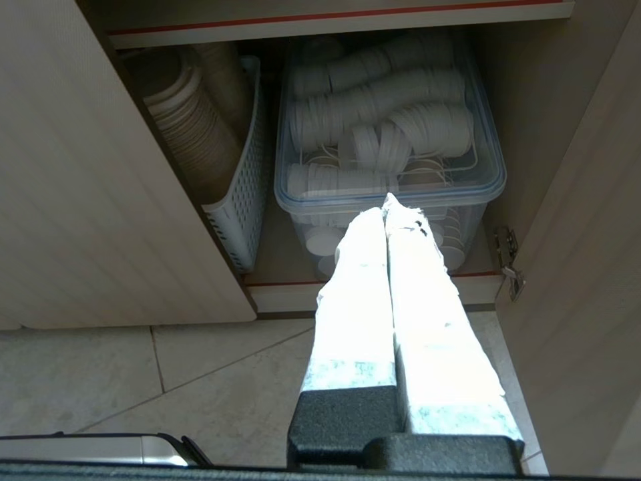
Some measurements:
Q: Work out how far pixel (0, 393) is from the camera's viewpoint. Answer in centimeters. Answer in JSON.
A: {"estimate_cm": 78.5}
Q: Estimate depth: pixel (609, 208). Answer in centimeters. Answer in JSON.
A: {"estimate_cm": 35.8}
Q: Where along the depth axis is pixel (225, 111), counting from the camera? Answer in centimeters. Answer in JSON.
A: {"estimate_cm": 66.1}
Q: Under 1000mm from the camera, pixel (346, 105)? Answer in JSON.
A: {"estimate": true}
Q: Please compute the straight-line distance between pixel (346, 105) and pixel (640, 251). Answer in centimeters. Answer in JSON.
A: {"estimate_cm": 46.1}
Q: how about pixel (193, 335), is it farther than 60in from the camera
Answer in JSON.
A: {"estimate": false}
